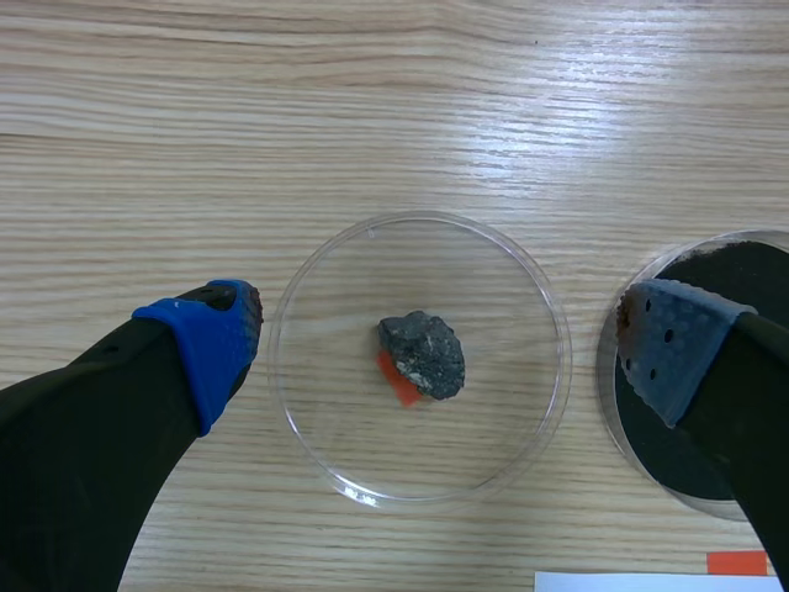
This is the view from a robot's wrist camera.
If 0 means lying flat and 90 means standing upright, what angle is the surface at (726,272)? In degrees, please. 4
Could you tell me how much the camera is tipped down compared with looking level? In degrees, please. 89
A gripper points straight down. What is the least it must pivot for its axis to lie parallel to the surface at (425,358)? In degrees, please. 86
